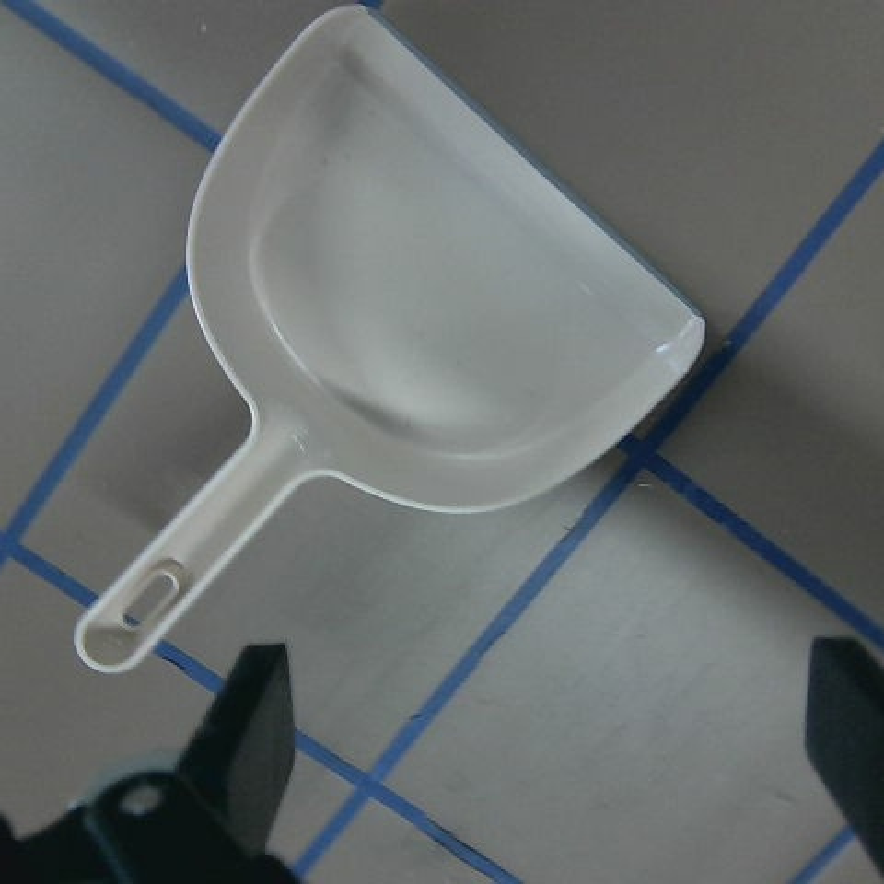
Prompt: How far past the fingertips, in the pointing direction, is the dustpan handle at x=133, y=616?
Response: 0.224 m

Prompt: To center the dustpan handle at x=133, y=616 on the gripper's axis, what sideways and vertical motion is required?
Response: left 0.181 m, then down 0.093 m

